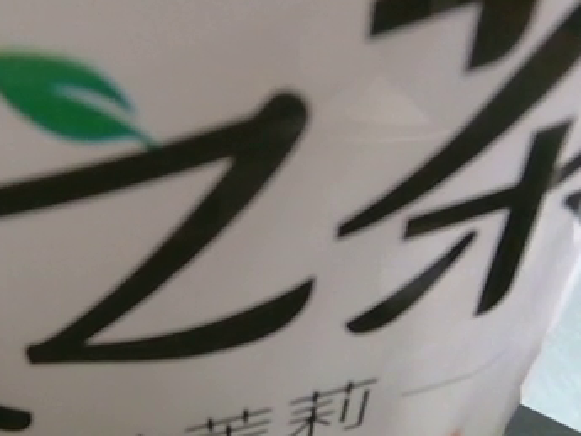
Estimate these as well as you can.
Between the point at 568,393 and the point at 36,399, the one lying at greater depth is the point at 568,393.
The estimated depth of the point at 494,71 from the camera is 4.8cm.
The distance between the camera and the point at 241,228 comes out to 4.8cm.
